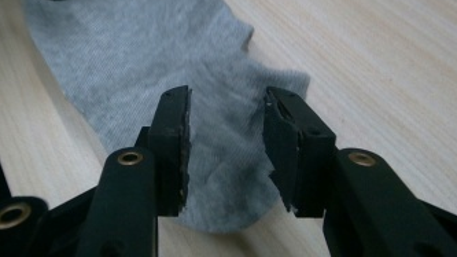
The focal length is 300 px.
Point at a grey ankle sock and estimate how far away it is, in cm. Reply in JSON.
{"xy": [144, 35], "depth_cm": 14.8}
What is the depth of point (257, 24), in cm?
15.4
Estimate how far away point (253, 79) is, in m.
0.113
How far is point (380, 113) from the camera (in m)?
0.127
